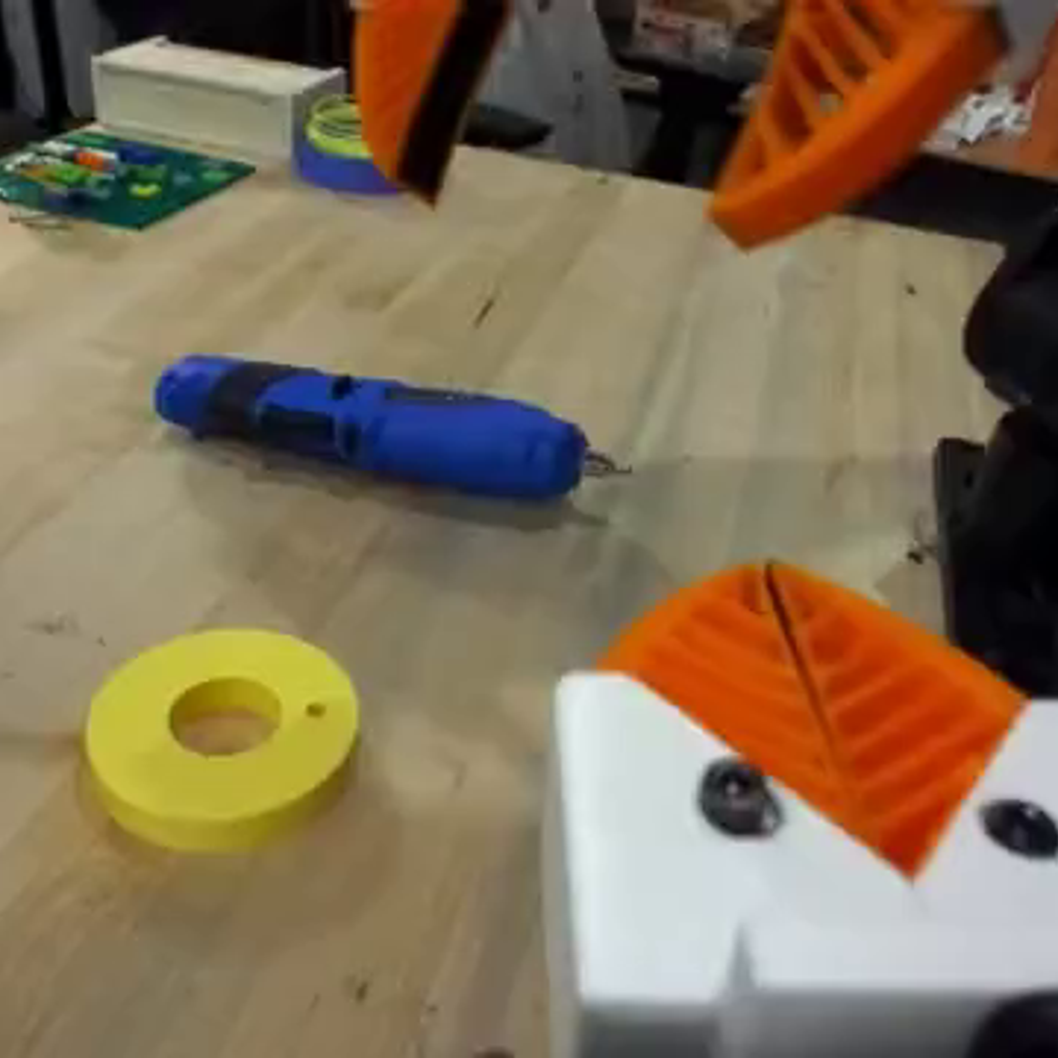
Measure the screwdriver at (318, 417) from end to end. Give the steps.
True size ≈ 21.2 cm
Edges: (153, 390), (594, 464)
Apparent size = √((594 − 153)² + (464 − 390)²) = 447 px
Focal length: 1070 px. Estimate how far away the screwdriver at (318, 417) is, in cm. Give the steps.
Depth = focal length × true size ÷ apparent size = 1070 × 21.2 ÷ 447 = 50.7 cm
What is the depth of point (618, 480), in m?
0.528
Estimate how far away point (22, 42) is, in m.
2.450
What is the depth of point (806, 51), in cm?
20.5
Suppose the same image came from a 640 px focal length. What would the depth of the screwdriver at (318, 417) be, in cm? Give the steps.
Depth = focal length × true size ÷ apparent size = 640 × 21.2 ÷ 447 = 30.4 cm
